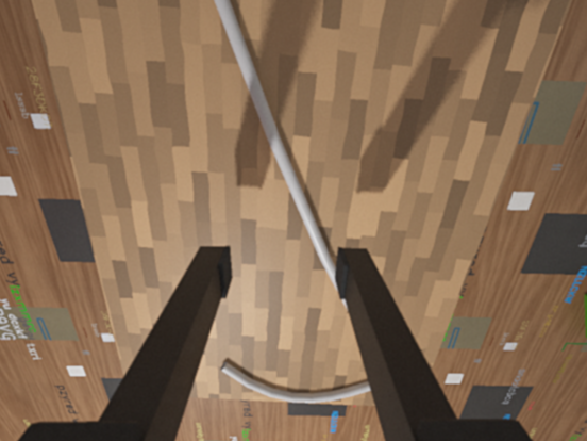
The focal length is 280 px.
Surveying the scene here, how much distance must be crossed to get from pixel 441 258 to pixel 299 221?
0.099m

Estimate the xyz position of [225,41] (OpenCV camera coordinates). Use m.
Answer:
(-0.033, -0.088, 0.137)

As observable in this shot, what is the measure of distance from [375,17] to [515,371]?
0.919ft

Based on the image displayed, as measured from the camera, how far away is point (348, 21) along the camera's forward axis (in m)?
0.134

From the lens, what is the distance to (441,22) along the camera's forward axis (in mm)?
134

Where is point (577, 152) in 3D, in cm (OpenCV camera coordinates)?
(16.3, -3.8, 15.9)

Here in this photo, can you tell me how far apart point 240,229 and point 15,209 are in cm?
13.9

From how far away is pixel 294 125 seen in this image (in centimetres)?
15.2

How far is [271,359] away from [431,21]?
23.9cm

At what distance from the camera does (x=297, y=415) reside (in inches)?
9.81

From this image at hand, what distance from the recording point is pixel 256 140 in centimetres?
15.5

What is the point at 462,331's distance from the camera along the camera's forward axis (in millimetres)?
211

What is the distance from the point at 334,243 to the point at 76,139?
0.162 m

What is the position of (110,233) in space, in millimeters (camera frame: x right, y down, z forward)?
(-117, 9, 177)

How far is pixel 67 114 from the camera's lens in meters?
0.150

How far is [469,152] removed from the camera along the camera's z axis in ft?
0.517

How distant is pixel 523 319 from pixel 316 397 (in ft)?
0.564

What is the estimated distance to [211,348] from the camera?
0.708 feet
